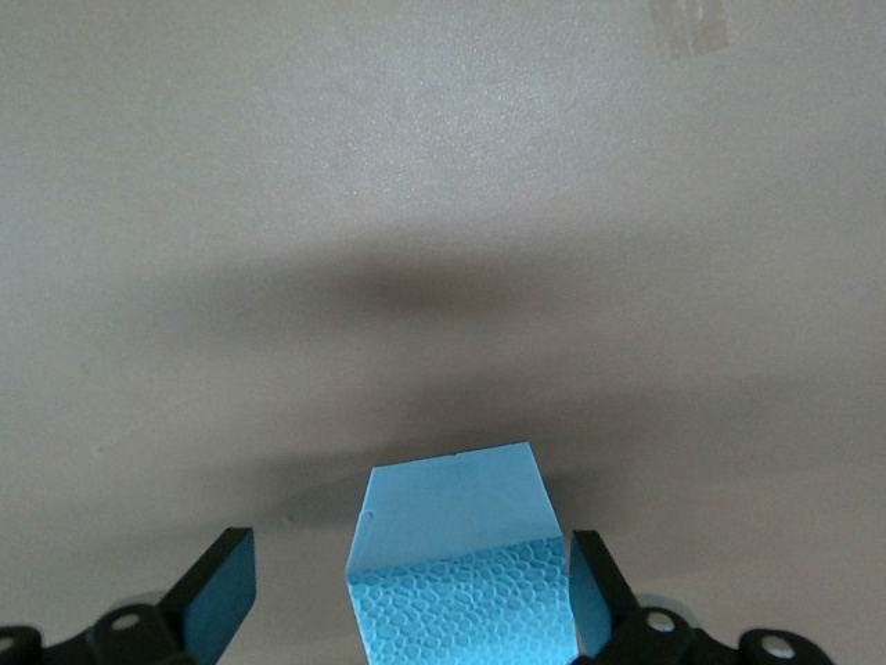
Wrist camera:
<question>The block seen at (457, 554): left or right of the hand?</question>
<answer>right</answer>
